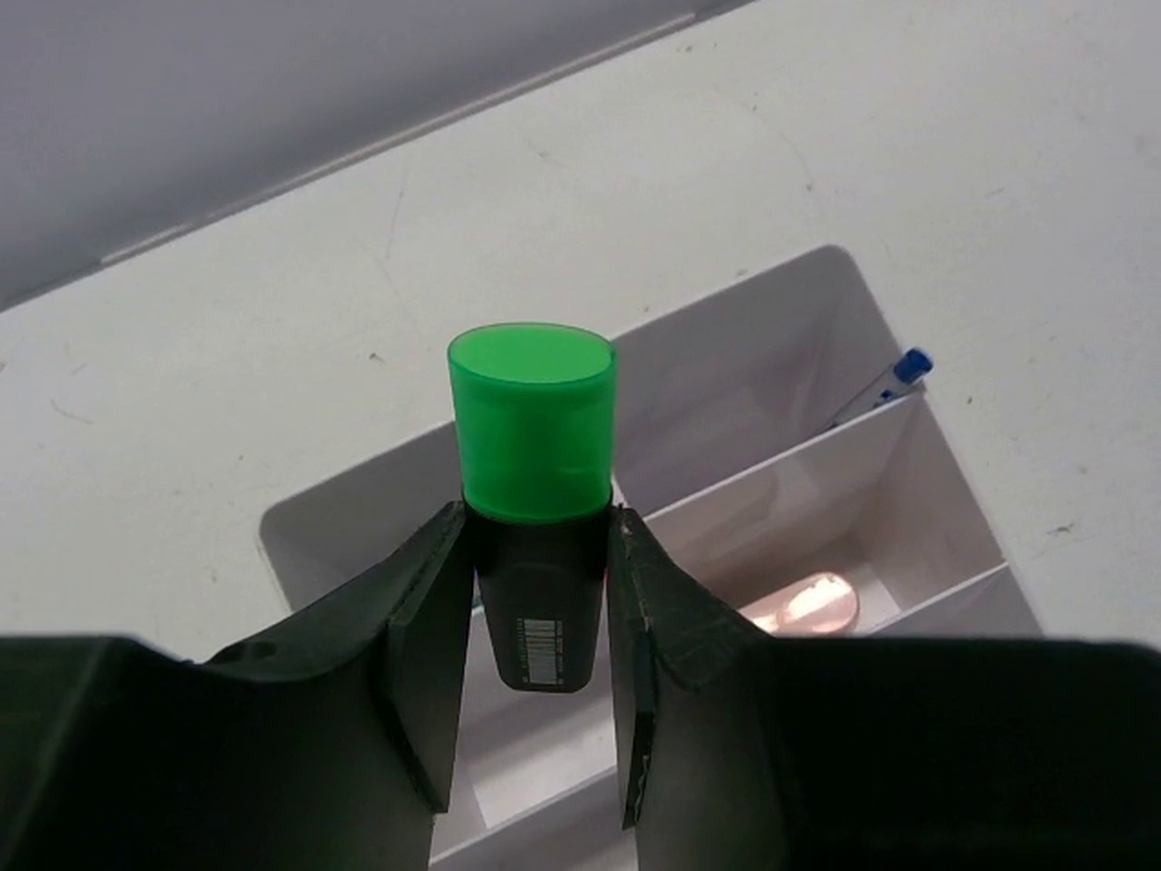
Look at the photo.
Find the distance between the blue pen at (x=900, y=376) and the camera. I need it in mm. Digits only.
201
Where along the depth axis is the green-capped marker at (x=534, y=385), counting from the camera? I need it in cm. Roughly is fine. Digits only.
12
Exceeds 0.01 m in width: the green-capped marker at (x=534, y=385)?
Yes.
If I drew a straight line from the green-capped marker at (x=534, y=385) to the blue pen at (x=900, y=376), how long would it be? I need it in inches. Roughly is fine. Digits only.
5
